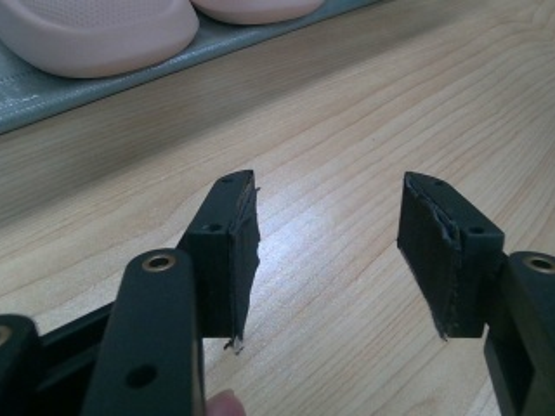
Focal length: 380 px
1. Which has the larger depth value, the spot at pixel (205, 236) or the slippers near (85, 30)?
the slippers near (85, 30)
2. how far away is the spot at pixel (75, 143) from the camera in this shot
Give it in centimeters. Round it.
18 cm
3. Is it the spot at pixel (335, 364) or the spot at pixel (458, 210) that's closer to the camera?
the spot at pixel (458, 210)
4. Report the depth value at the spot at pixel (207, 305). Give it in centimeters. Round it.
8 cm
